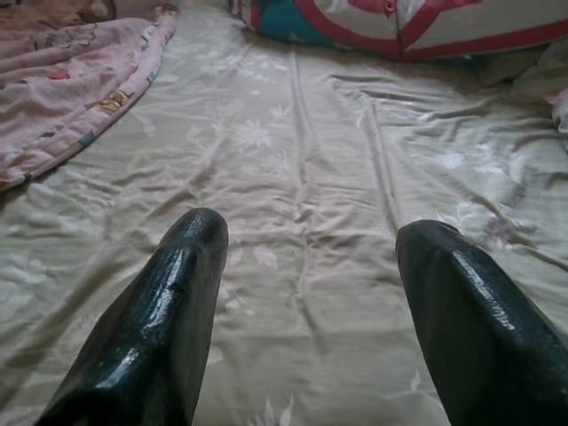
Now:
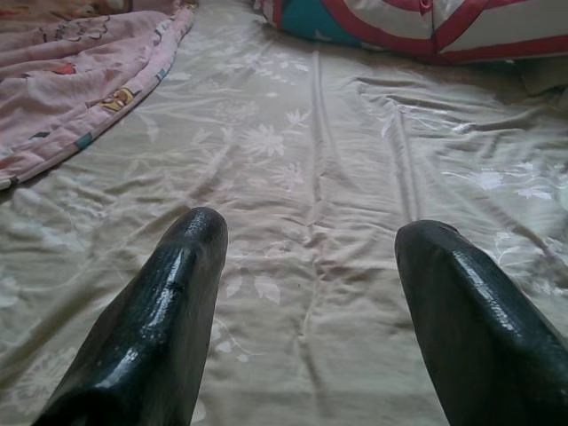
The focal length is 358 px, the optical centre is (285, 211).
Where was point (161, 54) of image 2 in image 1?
[150, 58]
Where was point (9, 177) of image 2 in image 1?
[23, 173]
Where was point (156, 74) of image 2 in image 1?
[147, 77]
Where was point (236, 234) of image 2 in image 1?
[234, 214]
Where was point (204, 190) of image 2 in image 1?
[202, 178]
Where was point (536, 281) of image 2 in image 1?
[490, 239]
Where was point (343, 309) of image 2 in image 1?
[331, 269]
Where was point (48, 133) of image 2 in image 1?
[53, 133]
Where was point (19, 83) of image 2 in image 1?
[20, 89]
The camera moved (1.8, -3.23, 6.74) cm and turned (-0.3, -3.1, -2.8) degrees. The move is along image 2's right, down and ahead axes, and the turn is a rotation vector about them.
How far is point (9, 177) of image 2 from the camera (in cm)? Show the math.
Match in image 1: (23, 173)
Lens distortion: small
Corrected for the turn = (23, 173) rotated by (0.3, 3.1, 2.8) degrees = (54, 161)
Shift in x = 54 - 9 = 45 px
Pixels from centre = 54 - 285 = -231 px
Depth = (focal length * move right - pixels from centre * move ahead) / shift = (358 * 1.8 - (-231) * 6.74) / 45 = (644.4 - (-1556.94)) / 45 = 2201.34 / 45 = 48.9 cm
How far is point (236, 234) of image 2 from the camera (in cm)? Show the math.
Match in image 1: (234, 214)
Lens distortion: small
Corrected for the turn = (234, 214) rotated by (0.3, 3.1, 2.8) degrees = (254, 210)
Shift in y = 210 - 234 = -24 px
Pixels from centre = 210 - 211 = -1 px
Depth = (focal length * move down - pixels from centre * move ahead) / shift = (358 * (-3.23) - (-1) * 6.74) / (-24) = (-1156.34 - (-6.74)) / (-24) = -1149.6 / (-24) = 47.9 cm
